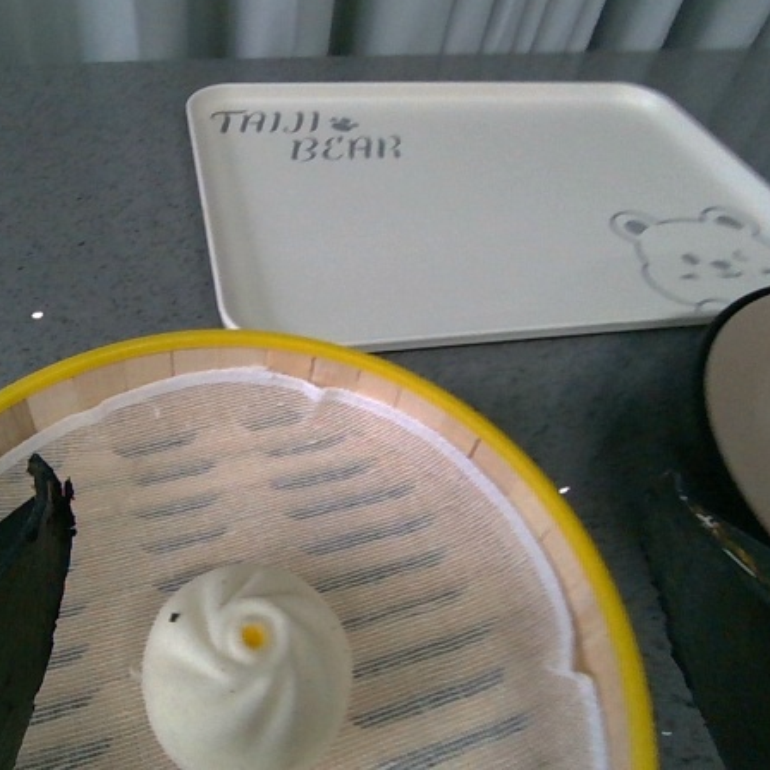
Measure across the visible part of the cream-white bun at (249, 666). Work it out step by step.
Actual size ≈ 5.5 cm
Edges: (143, 666), (351, 666)
Size in pixels = 351 − 143 = 208 px
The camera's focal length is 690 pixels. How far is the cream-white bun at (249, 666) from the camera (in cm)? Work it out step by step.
Depth = focal length × actual size ÷ size in pixels = 690 × 5.5 ÷ 208 = 18.2 cm
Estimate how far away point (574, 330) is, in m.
0.344
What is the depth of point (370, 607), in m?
0.216
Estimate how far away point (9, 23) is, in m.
0.507
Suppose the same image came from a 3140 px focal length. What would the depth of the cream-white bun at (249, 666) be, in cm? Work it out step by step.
Depth = focal length × actual size ÷ size in pixels = 3140 × 5.5 ÷ 208 = 83.0 cm
